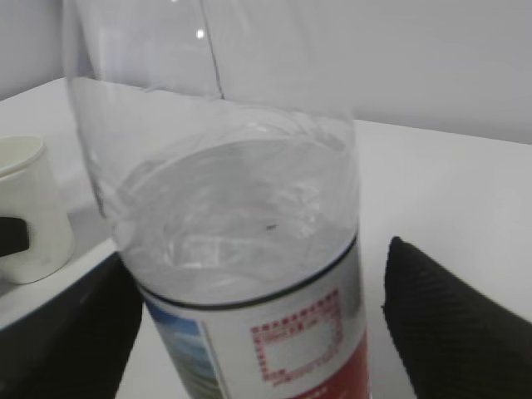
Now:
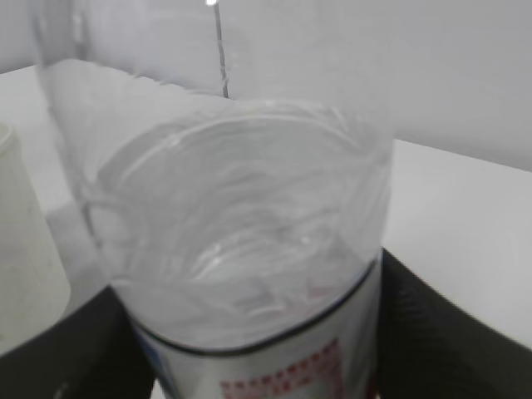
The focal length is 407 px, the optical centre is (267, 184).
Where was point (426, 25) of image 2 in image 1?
[408, 10]
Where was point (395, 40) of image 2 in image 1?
[380, 28]
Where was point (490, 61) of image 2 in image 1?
[472, 38]
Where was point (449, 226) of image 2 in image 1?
[445, 200]
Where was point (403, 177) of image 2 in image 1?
[400, 158]
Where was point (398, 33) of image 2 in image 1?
[382, 21]
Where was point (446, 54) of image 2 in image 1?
[430, 36]
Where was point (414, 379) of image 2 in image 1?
on the gripper
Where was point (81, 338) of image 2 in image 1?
on the gripper
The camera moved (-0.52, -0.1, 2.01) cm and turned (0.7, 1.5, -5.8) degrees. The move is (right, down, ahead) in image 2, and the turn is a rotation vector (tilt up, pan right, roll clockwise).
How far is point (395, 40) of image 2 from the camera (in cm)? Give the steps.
Same point in image 1: (380, 28)
Lens distortion: small
With the camera's turn undone = (380, 28) rotated by (-0.7, -1.5, 5.8) degrees = (383, 46)
Parallax in x = 383 - 395 = -12 px
Pixels from centre = 383 - 267 = 116 px
Depth = (focal length * move right - pixels from centre * move ahead) / parallax = (407 * (-0.52) - 116 * 2.01) / (-12) = (-211.64 - 233.16) / (-12) = -444.8 / (-12) = 37.1 cm
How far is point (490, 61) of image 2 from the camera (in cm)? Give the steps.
Same point in image 1: (472, 38)
Lens distortion: small
With the camera's turn undone = (472, 38) rotated by (-0.7, -1.5, 5.8) degrees = (471, 66)
Parallax in x = 471 - 490 = -19 px
Pixels from centre = 471 - 267 = 204 px
Depth = (focal length * move right - pixels from centre * move ahead) / parallax = (407 * (-0.52) - 204 * 2.01) / (-19) = (-211.64 - 410.04) / (-19) = -621.68 / (-19) = 32.7 cm
